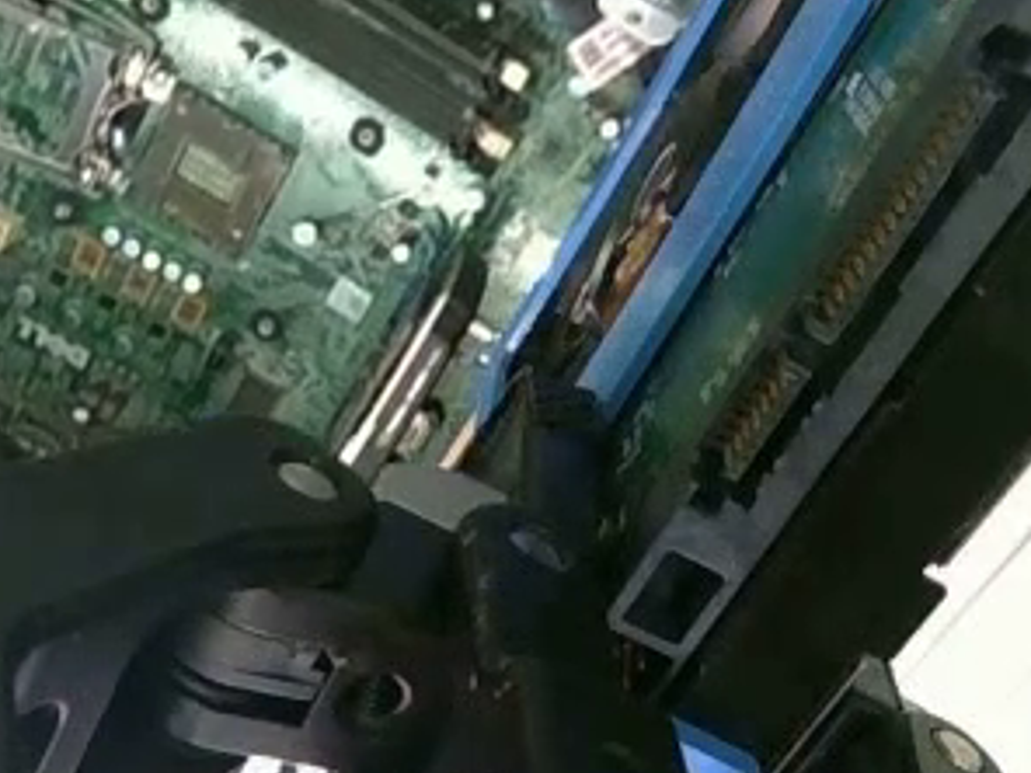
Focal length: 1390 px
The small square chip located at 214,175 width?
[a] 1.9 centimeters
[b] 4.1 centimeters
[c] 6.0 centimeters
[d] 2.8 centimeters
b
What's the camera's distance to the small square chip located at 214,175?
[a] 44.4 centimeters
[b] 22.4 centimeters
a
